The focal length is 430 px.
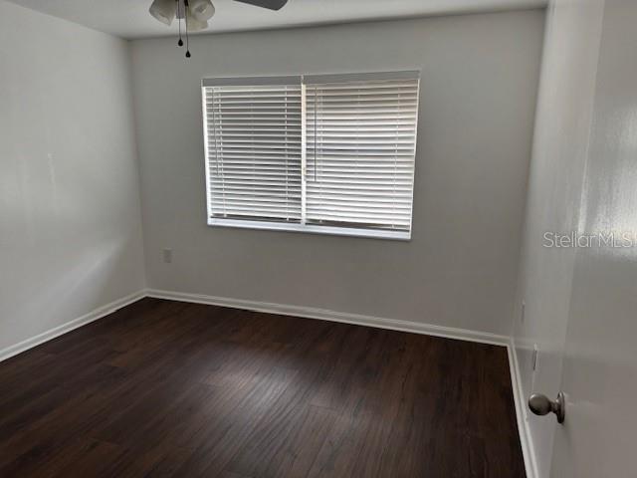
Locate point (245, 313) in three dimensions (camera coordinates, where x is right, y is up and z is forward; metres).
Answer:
(-0.64, -0.65, 3.76)

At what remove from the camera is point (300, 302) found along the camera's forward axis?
369 centimetres

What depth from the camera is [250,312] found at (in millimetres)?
3779

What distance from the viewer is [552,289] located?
1719 millimetres

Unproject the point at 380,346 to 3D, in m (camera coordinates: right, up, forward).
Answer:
(0.46, -0.78, 3.15)

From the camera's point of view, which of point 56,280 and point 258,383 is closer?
point 258,383

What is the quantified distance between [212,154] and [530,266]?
8.63 feet

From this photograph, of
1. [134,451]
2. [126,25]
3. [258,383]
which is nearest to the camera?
[134,451]

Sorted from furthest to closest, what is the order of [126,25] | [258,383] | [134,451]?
[126,25]
[258,383]
[134,451]

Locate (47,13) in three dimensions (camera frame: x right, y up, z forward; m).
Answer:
(-1.85, 1.54, 2.94)

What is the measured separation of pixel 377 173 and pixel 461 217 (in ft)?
2.29

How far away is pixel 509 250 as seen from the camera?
3.07m

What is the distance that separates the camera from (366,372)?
2.78 m

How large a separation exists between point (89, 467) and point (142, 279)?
7.80 ft

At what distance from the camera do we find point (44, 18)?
295cm

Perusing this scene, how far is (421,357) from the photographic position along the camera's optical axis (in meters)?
2.99

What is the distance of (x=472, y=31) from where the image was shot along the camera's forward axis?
289 centimetres

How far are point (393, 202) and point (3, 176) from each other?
2683 mm

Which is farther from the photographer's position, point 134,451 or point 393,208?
point 393,208

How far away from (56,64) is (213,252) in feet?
6.02

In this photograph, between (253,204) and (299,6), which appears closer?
(299,6)

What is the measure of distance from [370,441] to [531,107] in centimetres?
233

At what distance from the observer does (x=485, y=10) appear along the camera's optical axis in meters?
2.80
